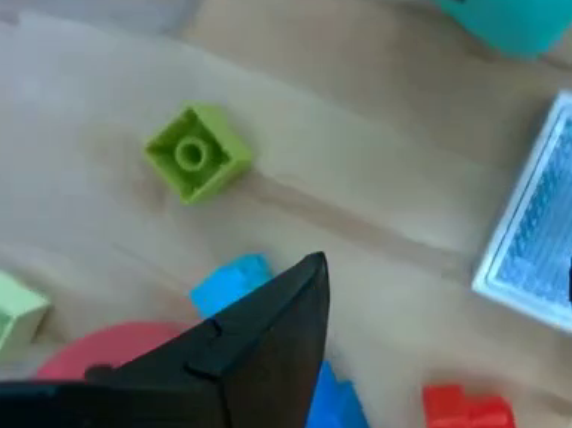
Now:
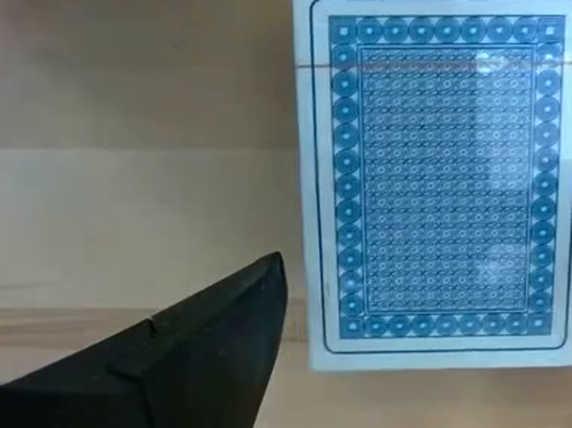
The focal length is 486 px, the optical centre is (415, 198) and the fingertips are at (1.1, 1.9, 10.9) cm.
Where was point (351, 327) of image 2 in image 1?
[502, 274]
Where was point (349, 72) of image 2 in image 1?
[565, 148]
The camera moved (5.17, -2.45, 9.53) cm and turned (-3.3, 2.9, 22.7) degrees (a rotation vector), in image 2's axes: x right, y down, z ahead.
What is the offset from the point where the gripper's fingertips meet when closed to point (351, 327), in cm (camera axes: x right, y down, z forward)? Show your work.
Match in image 1: (502, 274)
Lens distortion: small
With the camera's turn undone = (502, 274) rotated by (3.3, -2.9, -22.7) degrees = (494, 212)
Disparity in x = 494 − 351 = 143 px
Pixels from centre = 494 − 415 = 79 px
Depth = (focal length × move right − pixels from centre × move ahead) ÷ disparity = (486 × 5.17 − 79 × 9.53) ÷ 143 = (2512.62 − 752.87) ÷ 143 = 1759.75 ÷ 143 = 12.3 cm
Right of the camera = (x − centre x) × depth ÷ focal length = (351 − 415) × 12.3 ÷ 486 = -1.6 cm
Down from the camera = (y − centre y) × depth ÷ focal length = (327 − 198) × 12.3 ÷ 486 = 3.3 cm
From the fingertips = (right, down, depth) − fingertips = (-1.6, 3.3, 12.3) − (1.1, 1.9, 10.9) = (-2.7, 1.4, 1.4) cm
If I closed now, would that point be between the fingertips? no
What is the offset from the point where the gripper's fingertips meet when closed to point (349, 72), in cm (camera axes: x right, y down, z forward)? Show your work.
Match in image 1: (565, 148)
Lens distortion: small
With the camera's turn undone = (565, 148) rotated by (3.3, -2.9, -22.7) degrees = (504, 72)
Disparity in x = 504 − 349 = 155 px
Pixels from centre = 504 − 415 = 89 px
Depth = (focal length × move right − pixels from centre × move ahead) ÷ disparity = (486 × 5.17 − 89 × 9.53) ÷ 155 = (2512.62 − 848.17) ÷ 155 = 1664.45 ÷ 155 = 10.7 cm
Right of the camera = (x − centre x) × depth ÷ focal length = (349 − 415) × 10.7 ÷ 486 = -1.5 cm
Down from the camera = (y − centre y) × depth ÷ focal length = (72 − 198) × 10.7 ÷ 486 = -2.8 cm
From the fingertips = (right, down, depth) − fingertips = (-1.5, -2.8, 10.7) − (1.1, 1.9, 10.9) = (-2.6, -4.7, -0.2) cm
If I closed now, would that point be between the fingertips? no
